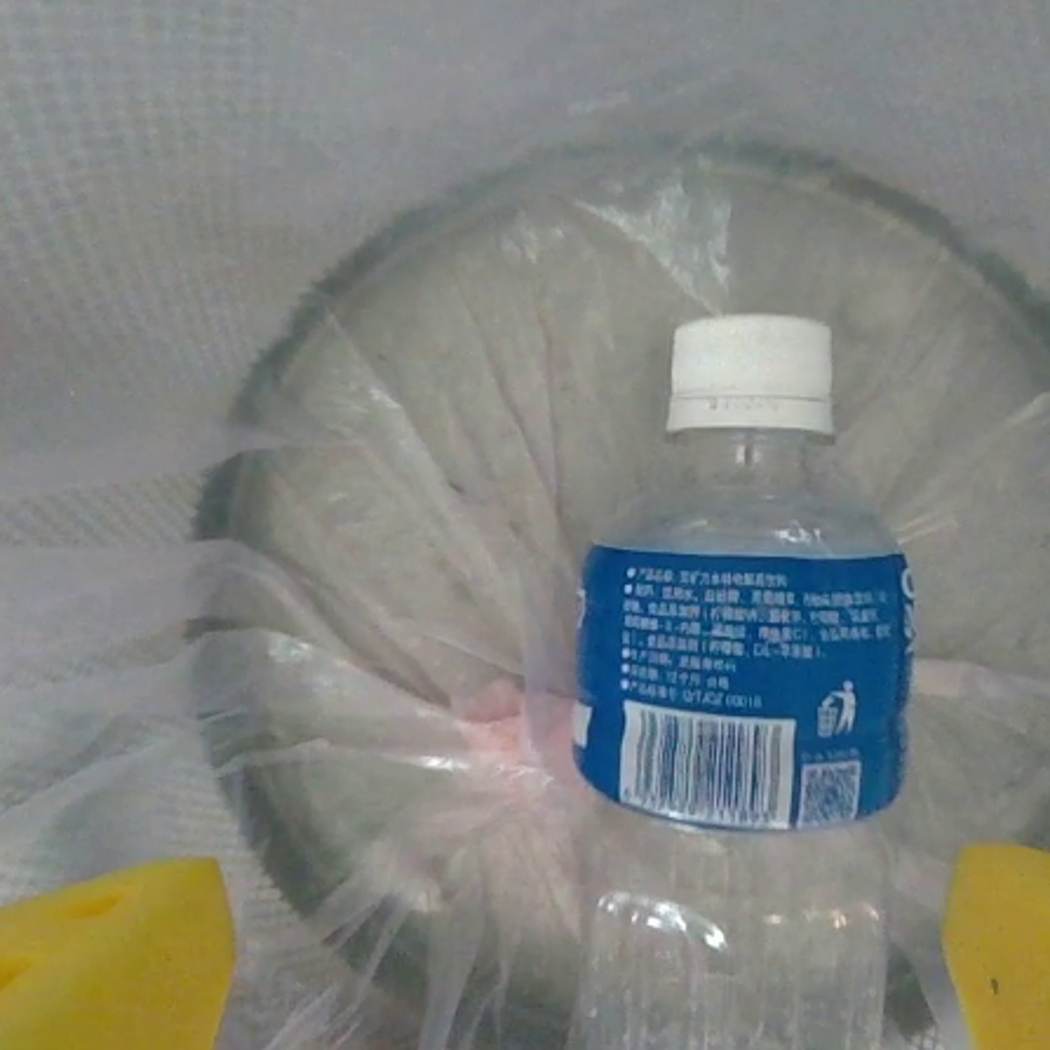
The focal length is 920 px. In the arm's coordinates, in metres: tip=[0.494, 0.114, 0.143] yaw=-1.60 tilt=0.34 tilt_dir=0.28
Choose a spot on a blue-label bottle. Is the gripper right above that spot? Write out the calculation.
Blue-label bottle: at (743, 689)
Spot straight below the gripper: (627, 699)
Error right in the image ≈ 0.020 m
Error up in the image ≈ 0.005 m
Image right, in the arm's axes = (cos(yaw), sin(yaw)) = (cos(-1.60), sin(-1.60)) = (-0.029, -1.000)
Image up, in the arm's axes = (-sin(yaw), cos(yaw)) = (1.000, -0.029)
Move = error right × image right + error up × image up = 0.020 × (-0.029, -1.000) + 0.005 × (1.000, -0.029) = (0.004, -0.020) m
Target = tip + move = (0.494, 0.114) + (0.004, -0.020) = (0.498, 0.094) m
Distance to move = √(0.004² + (-0.020)²) = 0.02040 m
Lined up (within 0.02 m)? 0.02040 ≥ 0.02, so no
